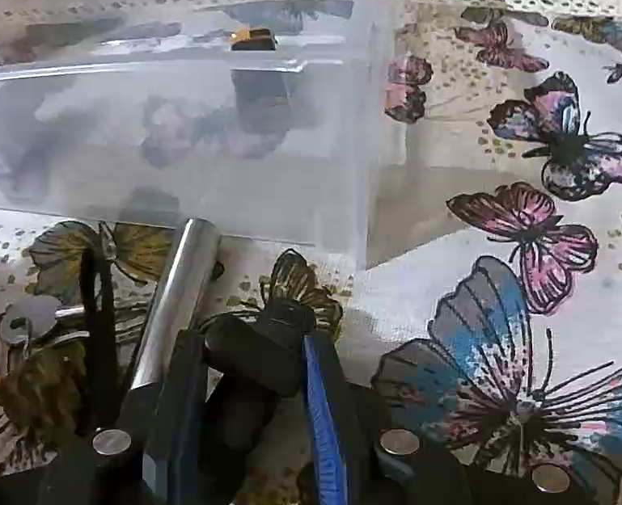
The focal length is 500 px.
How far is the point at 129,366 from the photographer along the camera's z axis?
0.444ft

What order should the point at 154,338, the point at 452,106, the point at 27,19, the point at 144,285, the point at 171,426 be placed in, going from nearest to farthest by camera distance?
the point at 171,426 → the point at 154,338 → the point at 144,285 → the point at 452,106 → the point at 27,19

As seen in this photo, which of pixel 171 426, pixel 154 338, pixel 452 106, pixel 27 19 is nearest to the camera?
pixel 171 426

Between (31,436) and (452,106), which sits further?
(452,106)

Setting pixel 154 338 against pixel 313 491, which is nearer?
pixel 313 491

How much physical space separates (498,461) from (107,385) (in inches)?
4.23

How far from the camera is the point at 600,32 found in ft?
0.805

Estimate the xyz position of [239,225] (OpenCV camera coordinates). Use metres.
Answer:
(-0.024, -0.009, 0.167)

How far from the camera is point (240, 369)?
0.118 meters

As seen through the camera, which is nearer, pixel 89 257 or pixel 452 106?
pixel 89 257

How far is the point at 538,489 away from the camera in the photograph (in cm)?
7.0

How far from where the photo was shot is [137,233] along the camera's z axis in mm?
177

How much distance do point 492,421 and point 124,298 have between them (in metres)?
0.122

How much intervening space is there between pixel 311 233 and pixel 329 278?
0.016m

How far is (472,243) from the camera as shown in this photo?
0.163 m

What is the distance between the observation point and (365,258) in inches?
6.21

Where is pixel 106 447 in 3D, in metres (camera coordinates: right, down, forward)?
(-0.034, 0.034, 0.075)

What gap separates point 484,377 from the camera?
5.26 inches

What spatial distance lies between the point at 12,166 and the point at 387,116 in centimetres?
15.6

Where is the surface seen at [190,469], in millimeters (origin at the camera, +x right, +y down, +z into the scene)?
(-21, 39, 82)

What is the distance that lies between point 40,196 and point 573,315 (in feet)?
0.652

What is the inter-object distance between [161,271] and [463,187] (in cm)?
11.4

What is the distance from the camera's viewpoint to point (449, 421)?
12.7 cm
